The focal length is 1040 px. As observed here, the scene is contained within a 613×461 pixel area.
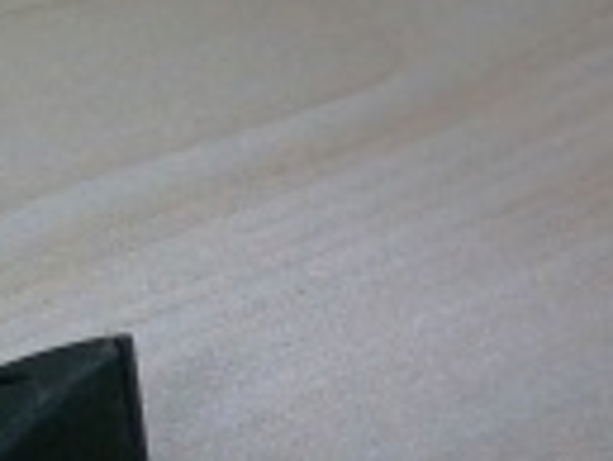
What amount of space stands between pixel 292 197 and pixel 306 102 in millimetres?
14

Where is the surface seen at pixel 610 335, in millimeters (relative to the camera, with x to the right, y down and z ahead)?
(32, 11, 105)

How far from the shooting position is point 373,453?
0.342ft

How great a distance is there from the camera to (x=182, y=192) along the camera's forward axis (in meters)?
0.126

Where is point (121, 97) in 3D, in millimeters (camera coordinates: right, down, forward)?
(-21, -16, 136)

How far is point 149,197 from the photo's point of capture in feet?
0.416

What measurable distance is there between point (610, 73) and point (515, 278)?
0.031m

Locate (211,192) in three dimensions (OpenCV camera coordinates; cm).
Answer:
(-1.0, -0.4, 12.5)

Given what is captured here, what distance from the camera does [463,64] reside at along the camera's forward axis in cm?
12.8

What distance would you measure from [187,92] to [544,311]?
53 mm

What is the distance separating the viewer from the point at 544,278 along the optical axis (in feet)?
0.363

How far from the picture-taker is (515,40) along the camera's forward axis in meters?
0.129

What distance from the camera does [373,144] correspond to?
12.4 centimetres

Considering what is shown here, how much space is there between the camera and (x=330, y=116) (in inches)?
5.03

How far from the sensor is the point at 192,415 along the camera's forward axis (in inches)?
4.37

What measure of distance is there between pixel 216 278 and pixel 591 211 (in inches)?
1.67

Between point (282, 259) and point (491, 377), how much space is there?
0.091 ft

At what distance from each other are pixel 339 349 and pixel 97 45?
0.054 m
